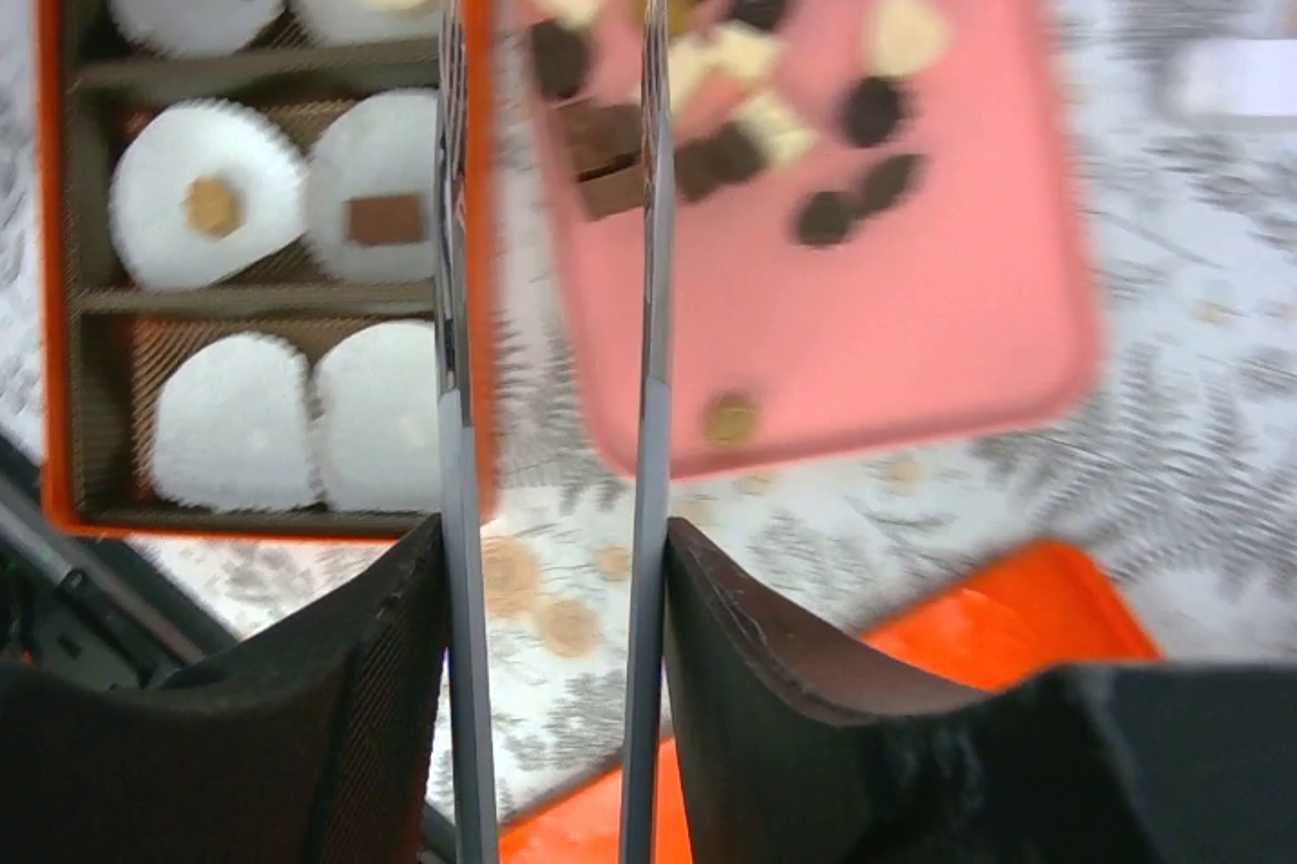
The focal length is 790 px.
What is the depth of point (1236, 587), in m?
0.330
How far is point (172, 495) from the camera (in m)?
0.380
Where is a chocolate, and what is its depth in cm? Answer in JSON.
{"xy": [877, 98], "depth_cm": 32.7}
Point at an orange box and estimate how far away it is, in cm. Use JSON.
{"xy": [66, 515], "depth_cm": 35.9}
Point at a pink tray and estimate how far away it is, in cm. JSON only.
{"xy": [903, 337], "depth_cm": 34.6}
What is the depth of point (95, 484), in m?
0.374
